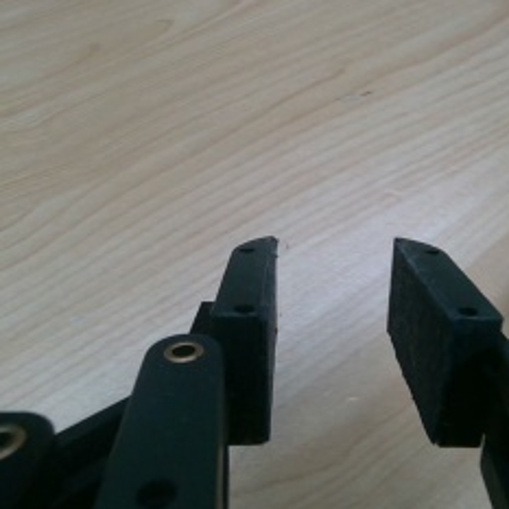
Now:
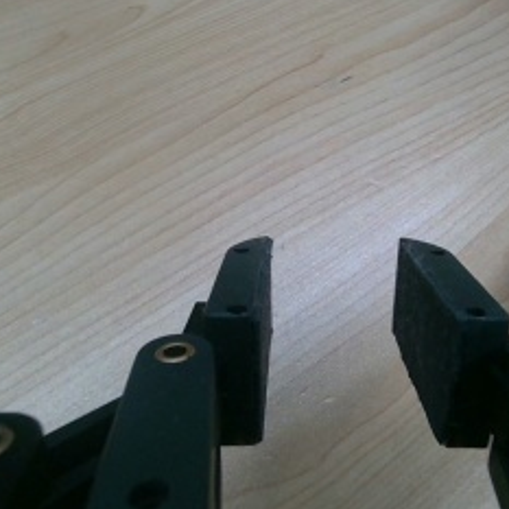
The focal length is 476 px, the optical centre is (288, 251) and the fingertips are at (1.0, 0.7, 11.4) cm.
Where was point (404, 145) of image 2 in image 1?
[423, 157]
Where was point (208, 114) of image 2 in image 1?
[234, 125]
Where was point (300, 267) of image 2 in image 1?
[323, 272]
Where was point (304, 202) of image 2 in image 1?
[327, 210]
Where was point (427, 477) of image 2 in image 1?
[445, 473]
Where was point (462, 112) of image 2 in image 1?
[478, 127]
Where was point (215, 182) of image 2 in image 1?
[241, 190]
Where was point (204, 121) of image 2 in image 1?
[230, 131]
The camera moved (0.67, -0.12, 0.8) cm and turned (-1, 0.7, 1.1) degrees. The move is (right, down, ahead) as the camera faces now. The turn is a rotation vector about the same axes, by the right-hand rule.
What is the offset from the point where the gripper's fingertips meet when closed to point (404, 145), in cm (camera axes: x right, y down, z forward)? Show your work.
Same point in image 1: (423, 157)
Lens distortion: small
With the camera's turn undone = (423, 157) rotated by (1, -0.7, -1.1) degrees = (415, 146)
Parallax in x = 415 − 404 = 11 px
Pixels from centre = 415 − 288 = 127 px
Depth = (focal length × move right − pixels from centre × move ahead) / parallax = (476 × 0.67 − 127 × 0.8) / 11 = (318.92 − 101.6) / 11 = 217.32 / 11 = 19.8 cm
Right of the camera = (x − centre x) × depth / focal length = (404 − 288) × 19.8 / 476 = 4.8 cm
Down from the camera = (y − centre y) × depth / focal length = (145 − 251) × 19.8 / 476 = -4.4 cm
From the fingertips = (right, down, depth) − fingertips = (4.8, -4.4, 19.8) − (1.0, 0.7, 11.4) = (3.8, -5.1, 8.4) cm
Would the fingertips close on that exact spot? no
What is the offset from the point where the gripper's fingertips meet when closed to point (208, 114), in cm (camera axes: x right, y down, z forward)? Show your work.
Same point in image 1: (234, 125)
Lens distortion: small
With the camera's turn undone = (234, 125) rotated by (1, -0.7, -1.1) degrees = (225, 117)
Parallax in x = 225 − 208 = 17 px
Pixels from centre = 225 − 288 = -63 px
Depth = (focal length × move right − pixels from centre × move ahead) / parallax = (476 × 0.67 − (-63) × 0.8) / 17 = (318.92 − (-50.4)) / 17 = 369.32 / 17 = 21.7 cm
Right of the camera = (x − centre x) × depth / focal length = (208 − 288) × 21.7 / 476 = -3.6 cm
Down from the camera = (y − centre y) × depth / focal length = (114 − 251) × 21.7 / 476 = -6.2 cm
From the fingertips = (right, down, depth) − fingertips = (-3.6, -6.2, 21.7) − (1.0, 0.7, 11.4) = (-4.6, -6.9, 10.3) cm
Would the fingertips close on that exact spot? no
